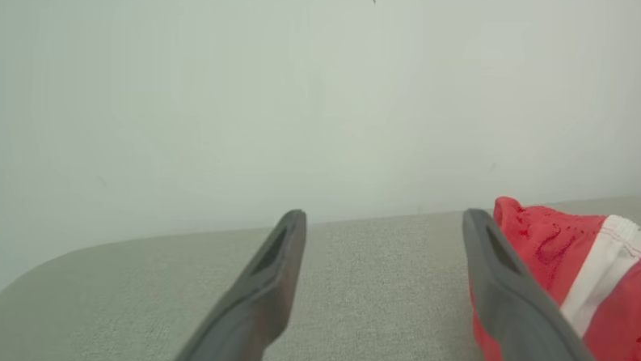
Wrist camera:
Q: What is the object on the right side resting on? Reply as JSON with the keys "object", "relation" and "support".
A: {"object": "red and white fabric item", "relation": "on", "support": "grey surface"}
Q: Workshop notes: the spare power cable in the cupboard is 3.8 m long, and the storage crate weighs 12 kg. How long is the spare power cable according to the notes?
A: The spare power cable is 3.8 m long.
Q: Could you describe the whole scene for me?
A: Two dark grey gripper fingers reach into view from the bottom, over a plain grey surface. A crumpled red fabric item with a white stripe sits at the right, partly behind one finger. A pale, mostly bare wall fills the background.
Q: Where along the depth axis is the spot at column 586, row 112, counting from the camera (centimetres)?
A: 57.3 centimetres
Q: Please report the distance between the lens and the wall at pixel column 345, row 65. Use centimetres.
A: 56.2 centimetres
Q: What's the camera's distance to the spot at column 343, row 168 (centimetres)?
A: 61.3 centimetres
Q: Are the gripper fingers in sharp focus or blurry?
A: Somewhat blurry.
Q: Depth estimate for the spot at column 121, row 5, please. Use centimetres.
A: 54.6 centimetres
